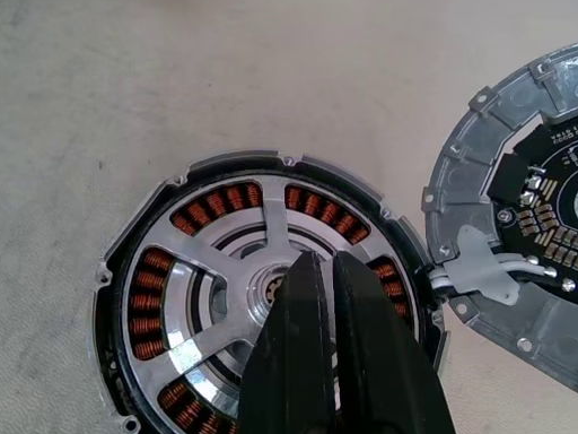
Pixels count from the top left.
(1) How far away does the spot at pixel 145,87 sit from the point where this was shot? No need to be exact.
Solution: Roughly 18 cm
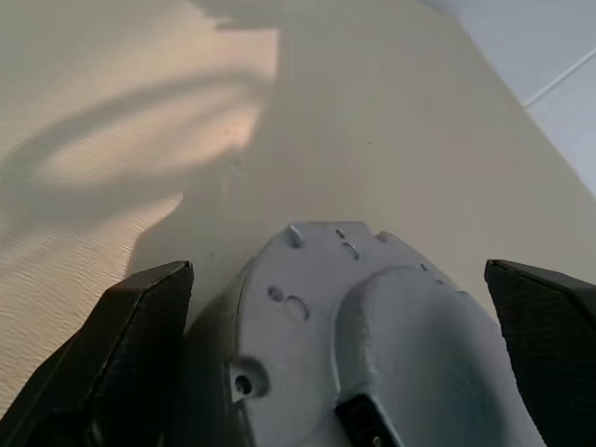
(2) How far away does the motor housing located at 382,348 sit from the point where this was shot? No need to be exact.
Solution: Roughly 8 cm
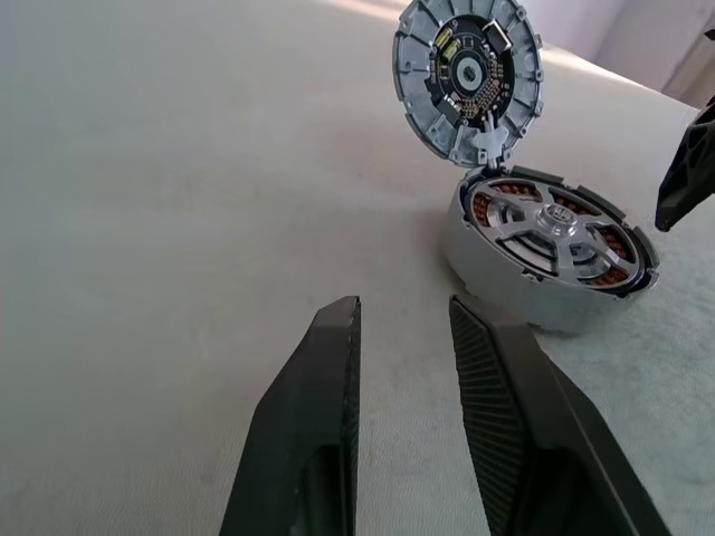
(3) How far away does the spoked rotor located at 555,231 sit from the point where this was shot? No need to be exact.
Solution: Roughly 19 cm
